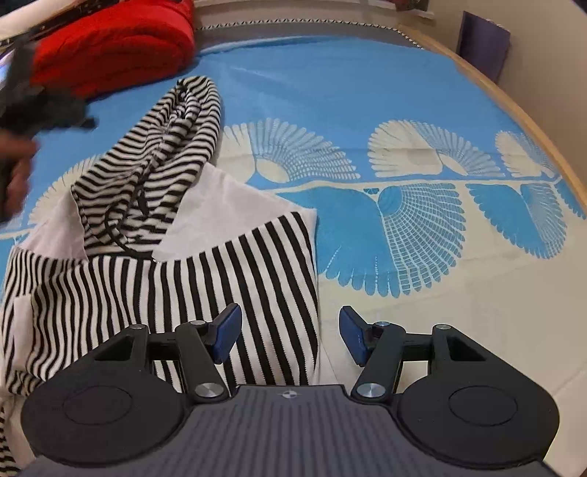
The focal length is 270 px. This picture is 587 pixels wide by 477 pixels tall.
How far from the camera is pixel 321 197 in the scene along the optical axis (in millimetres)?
337

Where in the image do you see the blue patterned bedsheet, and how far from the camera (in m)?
[404,92], 0.505 m

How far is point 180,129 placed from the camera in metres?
0.366

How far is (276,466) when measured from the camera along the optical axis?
3.6 cm

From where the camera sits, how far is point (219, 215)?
0.314 m

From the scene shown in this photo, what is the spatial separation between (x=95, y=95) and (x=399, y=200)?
78.6 cm

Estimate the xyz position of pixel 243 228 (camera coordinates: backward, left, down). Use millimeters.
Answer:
(-304, 55, -20)

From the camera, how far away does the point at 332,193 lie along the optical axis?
341 millimetres

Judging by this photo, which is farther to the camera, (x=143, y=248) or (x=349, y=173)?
(x=349, y=173)

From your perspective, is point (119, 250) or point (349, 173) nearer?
point (119, 250)

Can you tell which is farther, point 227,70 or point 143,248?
point 227,70

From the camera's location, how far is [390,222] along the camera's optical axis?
0.318m

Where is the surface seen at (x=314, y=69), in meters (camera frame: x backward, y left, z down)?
(-0.548, -0.053, -0.418)

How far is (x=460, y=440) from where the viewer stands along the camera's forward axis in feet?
0.118

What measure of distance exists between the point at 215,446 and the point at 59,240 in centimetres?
42.2

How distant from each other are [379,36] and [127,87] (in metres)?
0.864

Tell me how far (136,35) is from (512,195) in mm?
853

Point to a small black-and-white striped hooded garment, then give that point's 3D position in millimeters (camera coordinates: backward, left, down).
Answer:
[172,264], at (-282, 131, 19)

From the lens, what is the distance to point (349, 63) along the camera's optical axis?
0.575 metres
